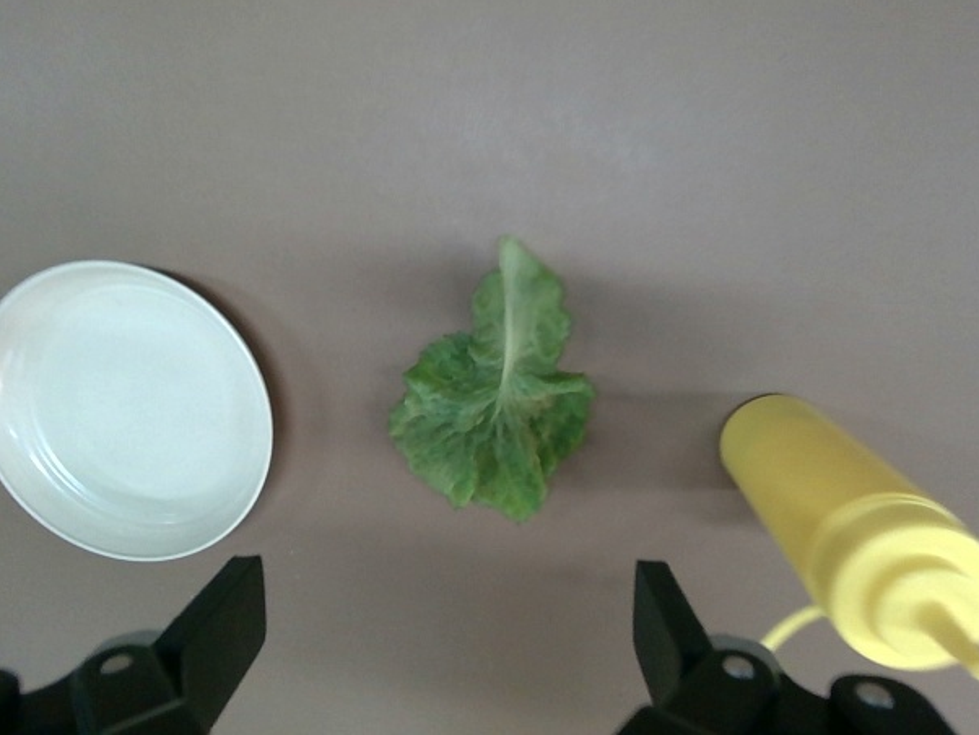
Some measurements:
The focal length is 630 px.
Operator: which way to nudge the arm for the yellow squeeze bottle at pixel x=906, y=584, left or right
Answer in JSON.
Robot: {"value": "right"}
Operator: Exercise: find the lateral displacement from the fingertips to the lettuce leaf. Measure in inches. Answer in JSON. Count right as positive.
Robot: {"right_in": 0.3}
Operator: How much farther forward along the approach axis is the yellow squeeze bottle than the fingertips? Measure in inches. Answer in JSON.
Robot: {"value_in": 2.2}
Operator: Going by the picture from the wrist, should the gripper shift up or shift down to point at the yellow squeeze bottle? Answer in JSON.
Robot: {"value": "down"}
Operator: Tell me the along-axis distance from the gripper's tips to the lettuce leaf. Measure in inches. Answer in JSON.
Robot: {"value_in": 8.7}
